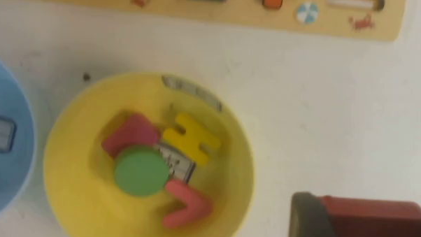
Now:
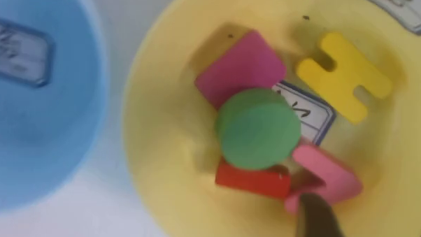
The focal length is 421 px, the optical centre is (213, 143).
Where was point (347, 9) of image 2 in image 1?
[185, 99]
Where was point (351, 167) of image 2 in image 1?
[208, 196]
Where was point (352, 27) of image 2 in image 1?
[193, 109]
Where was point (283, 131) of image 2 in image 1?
[154, 171]
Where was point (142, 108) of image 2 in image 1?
[62, 158]
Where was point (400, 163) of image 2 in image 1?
[230, 190]
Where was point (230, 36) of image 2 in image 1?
[125, 116]
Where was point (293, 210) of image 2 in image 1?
[170, 226]
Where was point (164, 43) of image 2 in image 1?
[76, 121]
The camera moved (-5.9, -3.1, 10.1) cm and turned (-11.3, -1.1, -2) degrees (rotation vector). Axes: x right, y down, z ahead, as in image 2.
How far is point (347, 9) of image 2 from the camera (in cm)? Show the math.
Same point in image 1: (185, 99)
Lens distortion: small
Without the rotation = (185, 99) rotated by (11.3, 1.1, 2) degrees = (195, 11)
Disparity in x = 195 - 347 = -152 px
Pixels from centre = 195 - 213 = -18 px
Depth = (focal length · move right - pixels from centre · move ahead) / disparity = (421 · (-5.9) - (-18) · 10.1) / (-152) = (-2483.9 - (-181.8)) / (-152) = -2302.1 / (-152) = 15.1 cm
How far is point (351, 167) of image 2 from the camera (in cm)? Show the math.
Same point in image 1: (208, 196)
Lens distortion: small
Without the rotation = (208, 196) rotated by (11.3, 1.1, 2) degrees = (216, 113)
Disparity in x = 216 - 351 = -135 px
Pixels from centre = 216 - 213 = 3 px
Depth = (focal length · move right - pixels from centre · move ahead) / disparity = (421 · (-5.9) - 3 · 10.1) / (-135) = (-2483.9 - 30.3) / (-135) = -2514.2 / (-135) = 18.6 cm
